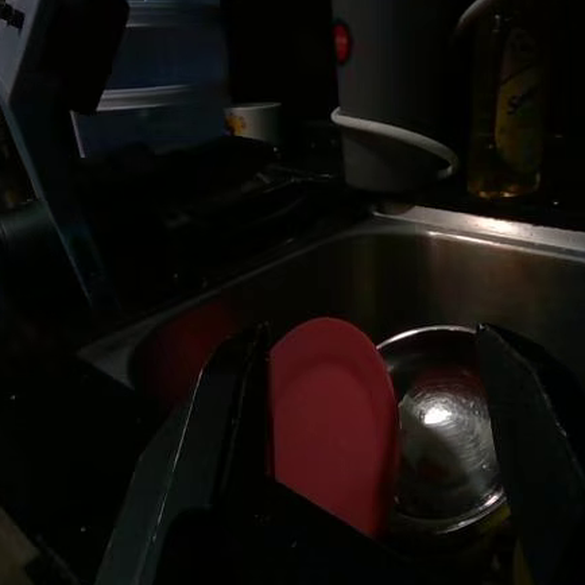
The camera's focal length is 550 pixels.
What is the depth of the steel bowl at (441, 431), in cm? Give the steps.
True span ≈ 15.9 cm
Edges: (432, 326), (451, 534)
Span in pixels = √((451 − 432)² + (534 − 326)²) = 209 px
Depth = focal length × true span / span in pixels = 550 × 15.9 / 209 = 41.8 cm
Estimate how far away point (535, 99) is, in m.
0.503
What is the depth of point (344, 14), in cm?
53.4
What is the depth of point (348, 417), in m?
0.385
